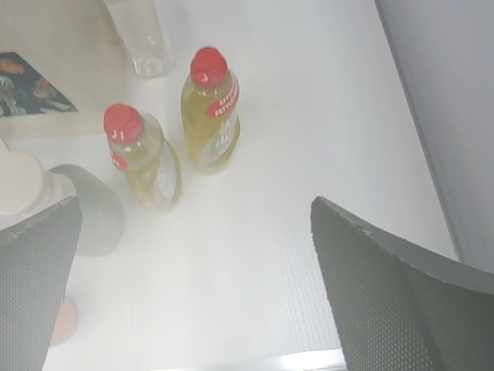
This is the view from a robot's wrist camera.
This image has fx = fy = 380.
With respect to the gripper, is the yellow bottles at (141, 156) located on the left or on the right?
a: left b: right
a

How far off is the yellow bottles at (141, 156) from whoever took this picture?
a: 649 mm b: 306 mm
b

